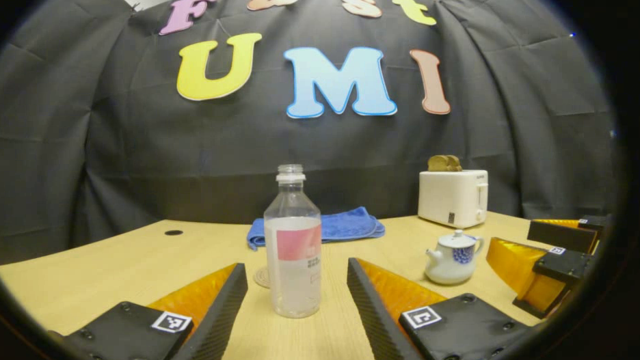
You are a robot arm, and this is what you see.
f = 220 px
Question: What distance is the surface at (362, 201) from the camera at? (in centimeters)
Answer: Roughly 70.8 centimetres.

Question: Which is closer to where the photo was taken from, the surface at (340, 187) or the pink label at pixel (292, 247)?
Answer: The pink label at pixel (292, 247).

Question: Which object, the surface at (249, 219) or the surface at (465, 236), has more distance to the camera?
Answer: The surface at (249, 219).

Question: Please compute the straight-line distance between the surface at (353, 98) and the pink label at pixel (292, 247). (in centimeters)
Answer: Roughly 62.3 centimetres.

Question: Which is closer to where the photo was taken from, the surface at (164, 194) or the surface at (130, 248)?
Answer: The surface at (130, 248).

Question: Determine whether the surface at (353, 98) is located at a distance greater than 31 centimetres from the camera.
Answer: Yes.

